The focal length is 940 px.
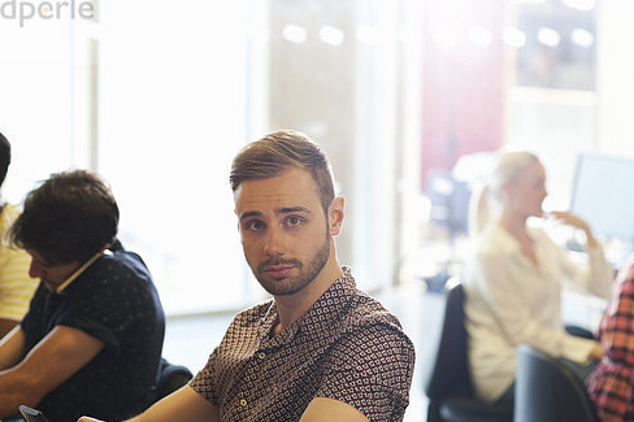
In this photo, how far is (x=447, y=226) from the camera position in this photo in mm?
7760

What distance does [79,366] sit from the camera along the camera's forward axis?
201cm

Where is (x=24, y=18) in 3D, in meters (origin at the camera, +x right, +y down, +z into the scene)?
(-1.16, -0.76, 3.72)

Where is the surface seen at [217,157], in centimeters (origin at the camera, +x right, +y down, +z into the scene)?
(-48, -26, 459)

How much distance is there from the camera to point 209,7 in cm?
444

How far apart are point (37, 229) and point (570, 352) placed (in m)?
2.07

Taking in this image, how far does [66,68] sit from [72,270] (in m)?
2.02

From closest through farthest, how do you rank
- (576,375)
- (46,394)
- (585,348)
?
(46,394), (576,375), (585,348)

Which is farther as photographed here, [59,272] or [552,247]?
[552,247]

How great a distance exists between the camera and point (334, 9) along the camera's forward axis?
5.11 metres

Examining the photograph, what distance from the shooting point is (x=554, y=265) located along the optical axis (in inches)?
142

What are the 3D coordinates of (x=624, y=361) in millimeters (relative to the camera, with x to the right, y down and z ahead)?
(835, 410, 2582)

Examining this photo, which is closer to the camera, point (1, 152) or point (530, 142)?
point (1, 152)

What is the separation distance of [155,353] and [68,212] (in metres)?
0.37

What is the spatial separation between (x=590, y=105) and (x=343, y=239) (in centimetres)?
322

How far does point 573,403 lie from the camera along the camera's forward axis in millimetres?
2525

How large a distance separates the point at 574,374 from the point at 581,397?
0.21 ft

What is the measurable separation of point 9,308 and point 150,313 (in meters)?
0.63

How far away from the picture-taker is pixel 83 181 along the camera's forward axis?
2.12 m

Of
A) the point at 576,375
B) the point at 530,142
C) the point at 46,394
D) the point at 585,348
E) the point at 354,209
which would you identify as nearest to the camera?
the point at 46,394

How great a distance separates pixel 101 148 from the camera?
4073 mm

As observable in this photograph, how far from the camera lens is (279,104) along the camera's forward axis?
16.0 ft
